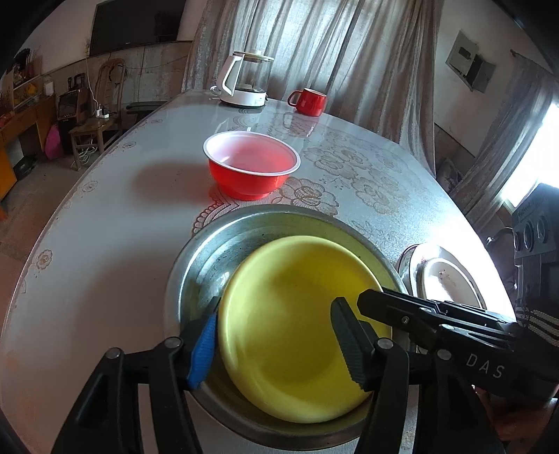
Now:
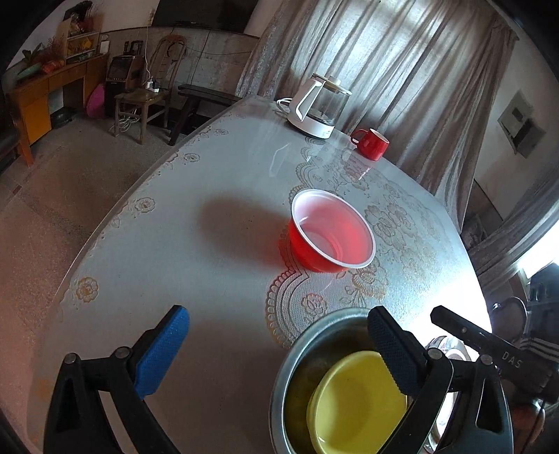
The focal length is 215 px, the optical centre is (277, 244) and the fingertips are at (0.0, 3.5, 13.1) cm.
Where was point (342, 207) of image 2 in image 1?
[262, 139]
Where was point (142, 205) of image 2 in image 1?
[88, 187]
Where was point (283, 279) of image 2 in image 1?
[210, 211]
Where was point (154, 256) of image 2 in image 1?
[96, 218]
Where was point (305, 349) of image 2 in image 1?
[209, 240]
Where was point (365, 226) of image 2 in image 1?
[288, 148]
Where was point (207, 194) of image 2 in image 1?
[142, 166]
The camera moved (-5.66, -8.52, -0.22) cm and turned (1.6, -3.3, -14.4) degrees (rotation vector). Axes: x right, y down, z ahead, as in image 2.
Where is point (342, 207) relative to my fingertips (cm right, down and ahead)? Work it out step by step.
Same point in image 1: (262, 139)
Lens distortion: too large to triangulate
Depth ≈ 28.4 cm
Right of the camera ≈ 9.0 cm
Down from the camera ≈ -5.0 cm
Offset = (right, down, depth) - fingertips = (9.0, -5.0, 28.4) - (0.0, 3.5, 13.1) = (9.0, -8.5, 15.3) cm
Between the fingers? no
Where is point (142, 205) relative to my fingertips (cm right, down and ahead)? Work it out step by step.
Same point in image 1: (88, 187)
Lens distortion: too large to triangulate
Depth ≈ 21.9 cm
Right of the camera ≈ -16.3 cm
Down from the camera ≈ -4.7 cm
Offset = (right, down, depth) - fingertips = (-16.3, -4.7, 21.9) - (0.0, 3.5, 13.1) = (-16.3, -8.2, 8.8) cm
Between the fingers? no
